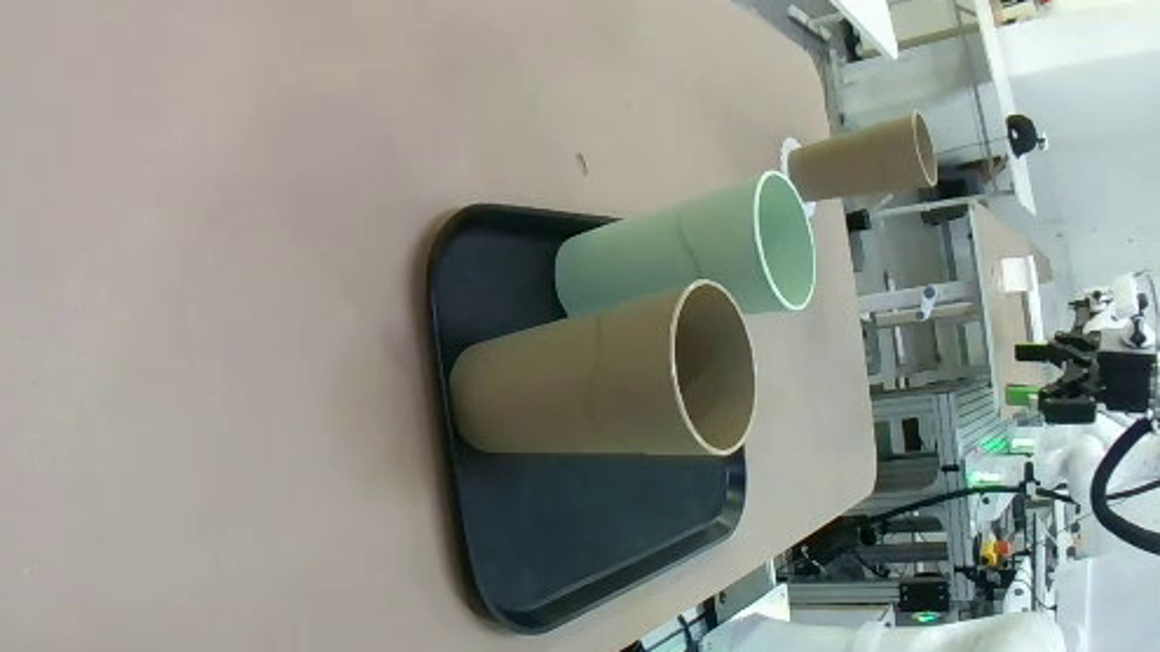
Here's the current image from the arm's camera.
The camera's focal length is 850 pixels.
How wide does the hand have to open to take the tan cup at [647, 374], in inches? Something like 2.7 inches.
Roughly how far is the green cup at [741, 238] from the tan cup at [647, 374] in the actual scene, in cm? About 13.2 centimeters apart.
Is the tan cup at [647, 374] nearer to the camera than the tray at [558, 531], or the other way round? the tan cup
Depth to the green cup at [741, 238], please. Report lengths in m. About 0.477 meters from the camera.
